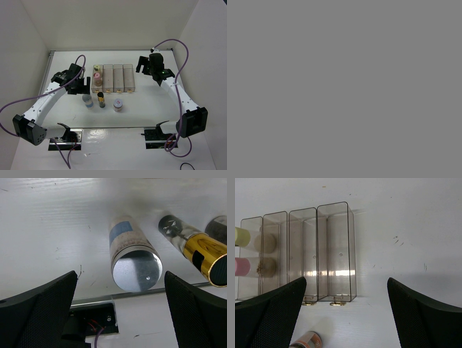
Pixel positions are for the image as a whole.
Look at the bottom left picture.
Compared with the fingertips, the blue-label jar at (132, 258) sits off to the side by 0.012 meters to the right.
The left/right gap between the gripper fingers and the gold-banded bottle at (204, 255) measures 0.091 meters to the right.
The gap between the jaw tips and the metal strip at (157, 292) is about 0.261 meters.
